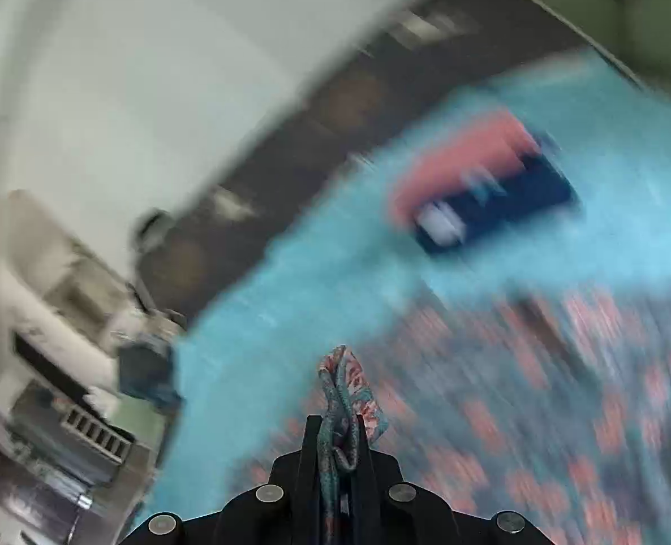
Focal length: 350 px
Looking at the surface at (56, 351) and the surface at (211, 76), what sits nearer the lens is the surface at (211, 76).
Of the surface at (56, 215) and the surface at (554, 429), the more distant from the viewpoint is the surface at (56, 215).
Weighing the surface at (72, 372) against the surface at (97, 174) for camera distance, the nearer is the surface at (97, 174).
